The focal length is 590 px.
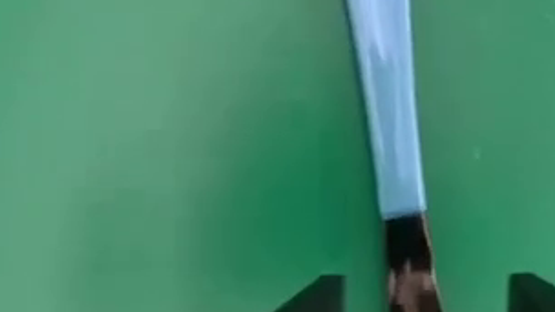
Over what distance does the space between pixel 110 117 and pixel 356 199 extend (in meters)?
0.05

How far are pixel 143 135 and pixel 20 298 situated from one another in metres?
0.04

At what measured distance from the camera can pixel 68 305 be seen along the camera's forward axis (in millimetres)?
120

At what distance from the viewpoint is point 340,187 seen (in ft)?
0.38

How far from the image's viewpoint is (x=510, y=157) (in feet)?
0.37

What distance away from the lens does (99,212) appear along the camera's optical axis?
118 mm

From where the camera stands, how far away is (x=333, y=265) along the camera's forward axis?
117mm

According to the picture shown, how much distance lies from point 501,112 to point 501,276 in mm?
34

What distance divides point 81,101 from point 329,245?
0.05 m

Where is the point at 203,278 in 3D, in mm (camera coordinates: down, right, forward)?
(24, -14, 118)

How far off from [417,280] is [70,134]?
2.81 inches

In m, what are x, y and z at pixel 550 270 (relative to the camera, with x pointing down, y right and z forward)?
(0.024, 0.057, 0.115)

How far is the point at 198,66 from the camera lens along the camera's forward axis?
0.12 metres

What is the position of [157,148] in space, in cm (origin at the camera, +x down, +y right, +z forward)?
(-0.1, -2.2, 11.7)

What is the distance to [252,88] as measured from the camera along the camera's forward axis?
116 millimetres

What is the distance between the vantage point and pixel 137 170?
11.8cm

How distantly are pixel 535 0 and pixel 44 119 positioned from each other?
96 mm

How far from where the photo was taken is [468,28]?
0.11 meters
